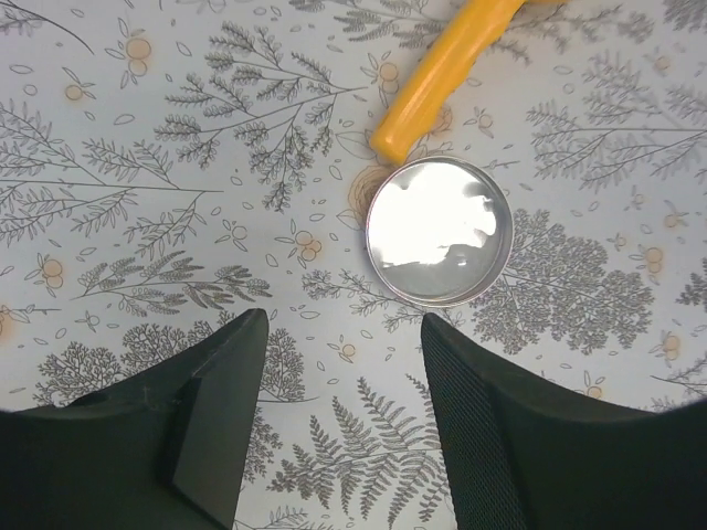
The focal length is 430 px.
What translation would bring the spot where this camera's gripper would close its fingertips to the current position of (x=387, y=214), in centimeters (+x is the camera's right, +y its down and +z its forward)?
(2.6, -5.0, 10.6)

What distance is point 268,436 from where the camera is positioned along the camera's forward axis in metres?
0.262

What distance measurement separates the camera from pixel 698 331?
28.1 cm

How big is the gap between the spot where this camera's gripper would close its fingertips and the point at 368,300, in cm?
11.1

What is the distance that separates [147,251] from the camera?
0.806ft

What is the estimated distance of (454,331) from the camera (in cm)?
12.4

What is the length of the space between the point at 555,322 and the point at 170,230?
239 millimetres

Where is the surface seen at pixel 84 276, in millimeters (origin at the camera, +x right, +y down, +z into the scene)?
(-148, 4, 244)

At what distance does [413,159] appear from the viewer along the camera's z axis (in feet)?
0.834

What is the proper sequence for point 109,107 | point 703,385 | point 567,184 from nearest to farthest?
point 109,107
point 567,184
point 703,385

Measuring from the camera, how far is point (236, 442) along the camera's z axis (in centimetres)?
11.5

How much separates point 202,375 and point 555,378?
9.91 inches

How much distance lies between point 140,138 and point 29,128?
59 mm

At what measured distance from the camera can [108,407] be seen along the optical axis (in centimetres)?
6.8

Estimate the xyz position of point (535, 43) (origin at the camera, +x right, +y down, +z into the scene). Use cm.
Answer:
(11.3, -13.3, 25.4)

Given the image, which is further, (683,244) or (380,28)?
(683,244)

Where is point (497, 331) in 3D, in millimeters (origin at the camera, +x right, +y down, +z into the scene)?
(95, 39, 269)

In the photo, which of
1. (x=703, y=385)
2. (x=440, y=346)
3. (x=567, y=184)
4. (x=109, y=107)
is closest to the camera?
(x=440, y=346)

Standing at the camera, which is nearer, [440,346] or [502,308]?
[440,346]

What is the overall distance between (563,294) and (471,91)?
0.137 metres

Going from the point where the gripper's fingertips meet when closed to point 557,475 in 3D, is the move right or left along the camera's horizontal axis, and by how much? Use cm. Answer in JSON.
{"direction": "right", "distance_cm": 2.9}

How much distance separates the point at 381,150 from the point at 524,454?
193 mm

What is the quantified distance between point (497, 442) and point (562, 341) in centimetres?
22.8

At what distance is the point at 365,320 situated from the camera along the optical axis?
0.260 meters

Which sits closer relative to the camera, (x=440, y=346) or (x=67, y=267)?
(x=440, y=346)

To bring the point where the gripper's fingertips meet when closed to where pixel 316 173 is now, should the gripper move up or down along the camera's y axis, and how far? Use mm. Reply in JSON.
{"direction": "up", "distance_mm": 73}

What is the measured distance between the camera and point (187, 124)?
241 millimetres
